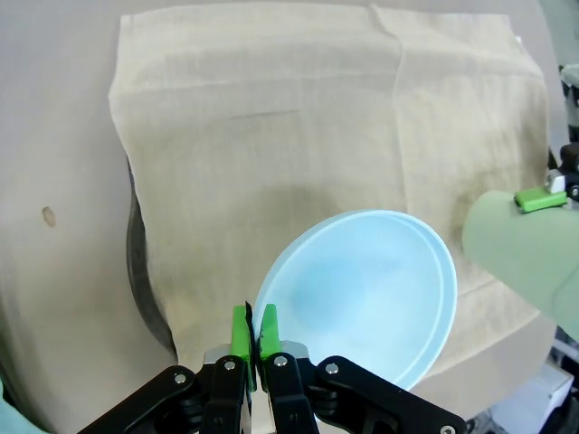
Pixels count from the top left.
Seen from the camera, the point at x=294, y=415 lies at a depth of 0.08 m.
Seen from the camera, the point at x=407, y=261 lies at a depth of 0.16 m.
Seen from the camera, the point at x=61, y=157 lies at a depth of 0.20 m.
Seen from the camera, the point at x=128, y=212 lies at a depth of 0.22 m.
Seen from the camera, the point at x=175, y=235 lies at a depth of 0.21 m.
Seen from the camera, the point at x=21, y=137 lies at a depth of 0.19 m.
